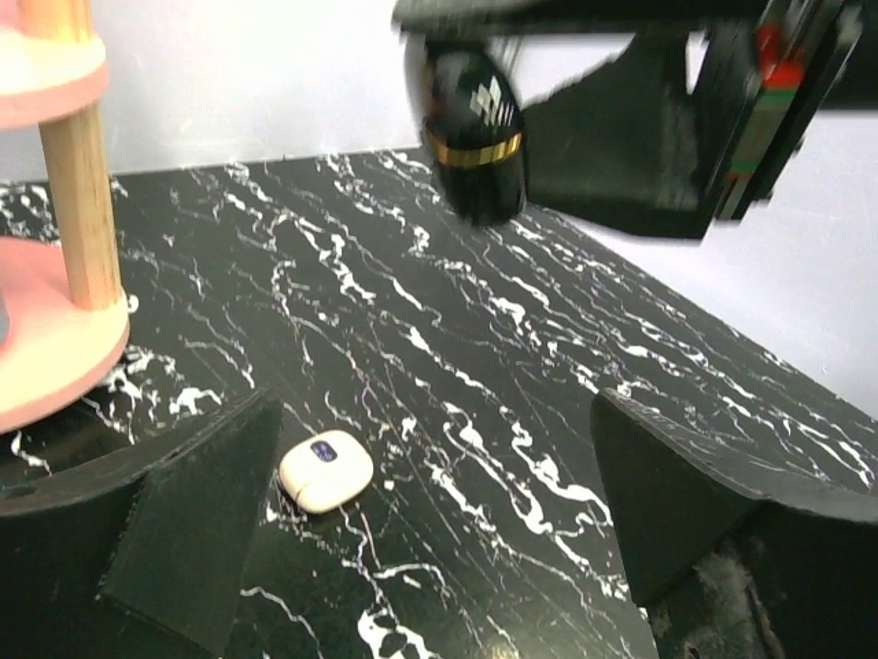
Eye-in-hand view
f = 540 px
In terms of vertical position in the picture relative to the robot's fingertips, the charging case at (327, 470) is further down.
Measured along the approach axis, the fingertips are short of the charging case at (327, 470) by 0.062 meters.
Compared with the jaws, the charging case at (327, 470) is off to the left.
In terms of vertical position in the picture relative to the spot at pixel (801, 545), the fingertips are further up.
